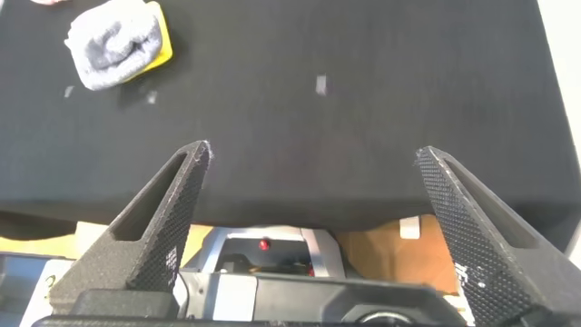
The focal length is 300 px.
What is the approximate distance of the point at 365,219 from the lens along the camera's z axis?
417 millimetres

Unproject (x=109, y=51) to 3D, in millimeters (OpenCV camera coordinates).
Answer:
(-306, -197, 499)

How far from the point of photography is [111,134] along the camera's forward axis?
1.794ft

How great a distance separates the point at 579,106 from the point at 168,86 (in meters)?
0.596

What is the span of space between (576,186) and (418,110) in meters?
0.186

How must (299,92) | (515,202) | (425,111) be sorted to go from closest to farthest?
(515,202) → (425,111) → (299,92)

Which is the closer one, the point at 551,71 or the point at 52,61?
the point at 551,71

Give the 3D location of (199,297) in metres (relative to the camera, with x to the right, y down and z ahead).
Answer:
(-0.119, 0.174, 0.391)

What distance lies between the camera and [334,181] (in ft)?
1.303

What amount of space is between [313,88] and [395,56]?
4.89 inches

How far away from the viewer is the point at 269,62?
48.2 centimetres

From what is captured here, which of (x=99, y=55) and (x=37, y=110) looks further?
(x=37, y=110)

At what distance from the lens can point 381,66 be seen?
0.422 meters

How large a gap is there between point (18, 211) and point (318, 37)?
69.9 cm

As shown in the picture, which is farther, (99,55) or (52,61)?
(52,61)

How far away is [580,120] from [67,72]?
0.890 m

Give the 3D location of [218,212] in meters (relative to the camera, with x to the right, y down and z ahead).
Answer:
(-0.112, 0.073, 0.473)

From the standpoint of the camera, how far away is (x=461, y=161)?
0.358 meters

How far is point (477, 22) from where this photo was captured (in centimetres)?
40.1

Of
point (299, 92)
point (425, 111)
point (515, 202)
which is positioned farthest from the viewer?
point (299, 92)

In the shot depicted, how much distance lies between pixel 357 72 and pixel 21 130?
710mm

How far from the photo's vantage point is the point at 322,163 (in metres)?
0.409

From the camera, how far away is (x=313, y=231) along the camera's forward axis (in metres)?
0.468
